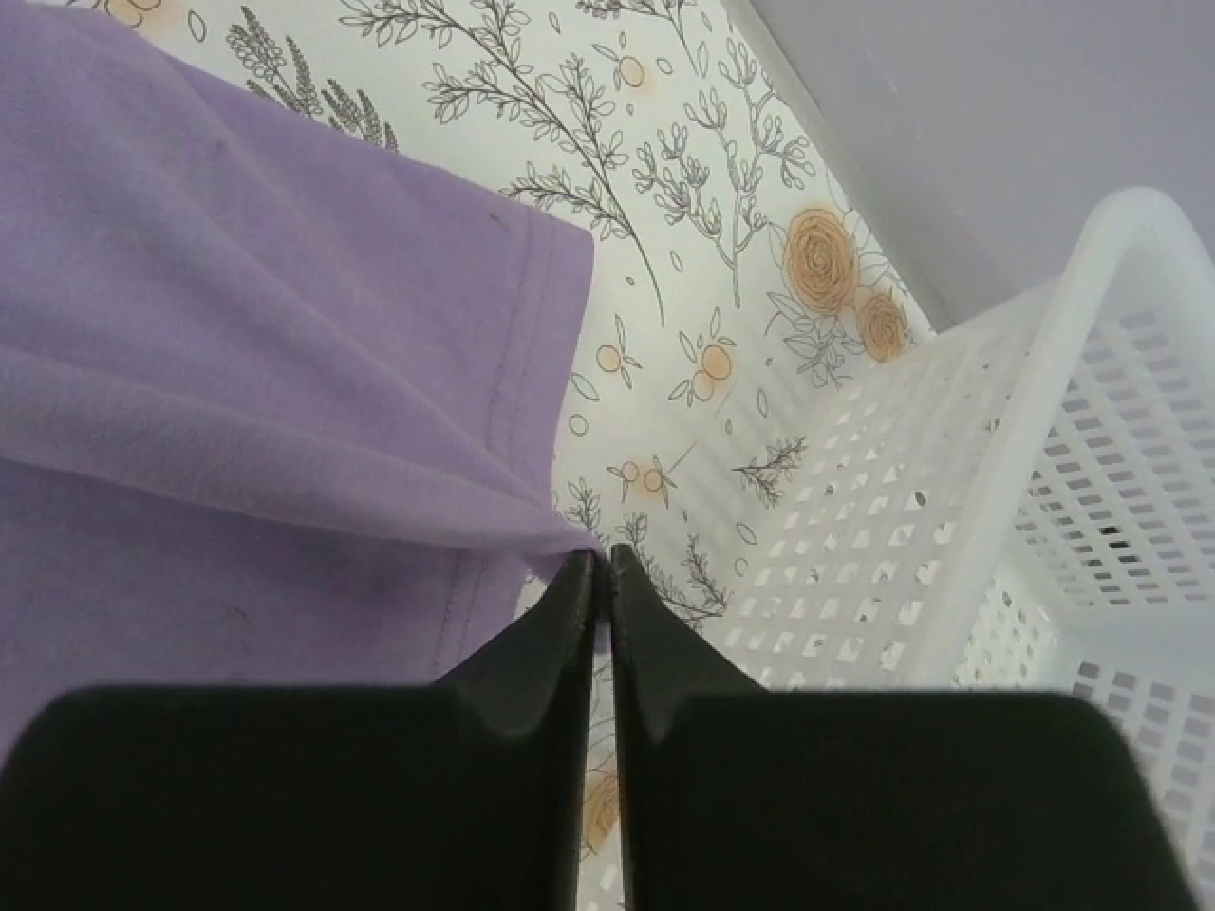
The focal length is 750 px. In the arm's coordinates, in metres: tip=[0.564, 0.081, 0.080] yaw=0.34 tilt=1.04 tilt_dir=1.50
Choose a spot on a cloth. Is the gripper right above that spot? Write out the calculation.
Cloth: at (289, 342)
Where the gripper would land: (483, 543)
Error right in the picture ~ -0.050 m
Error up in the picture ~ 0.046 m
Picture right, in the arm's axes = (cos(yaw), sin(yaw)) = (cos(0.34), sin(0.34)) = (0.943, 0.333)
Picture up, in the arm's axes = (-sin(yaw), cos(yaw)) = (-0.333, 0.943)
Move = error right * picture right + error up * picture up = -0.050 * (0.943, 0.333) + 0.046 * (-0.333, 0.943) = (-0.062, 0.027) m
Goal = tip + move = (0.564, 0.081) + (-0.062, 0.027) = (0.502, 0.108) m
Distance to move = sqrt((-0.062)**2 + 0.027**2) = 0.068 m
Lined up (within 0.02 m)? 0.068 >= 0.02, so no
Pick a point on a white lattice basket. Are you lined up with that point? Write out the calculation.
White lattice basket: at (997, 520)
Where the gripper would land: (483, 543)
Error right in the picture ~ 0.066 m
Error up in the picture ~ 0.007 m
Picture right, in the arm's axes = (cos(yaw), sin(yaw)) = (cos(0.34), sin(0.34)) = (0.943, 0.333)
Picture up, in the arm's axes = (-sin(yaw), cos(yaw)) = (-0.333, 0.943)
Move = error right * picture right + error up * picture up = 0.066 * (0.943, 0.333) + 0.007 * (-0.333, 0.943) = (0.060, 0.029) m
Goal = tip + move = (0.564, 0.081) + (0.060, 0.029) = (0.624, 0.110) m
Distance to move = sqrt(0.060**2 + 0.029**2) = 0.067 m
Lined up (within 0.02 m)? 0.067 >= 0.02, so no
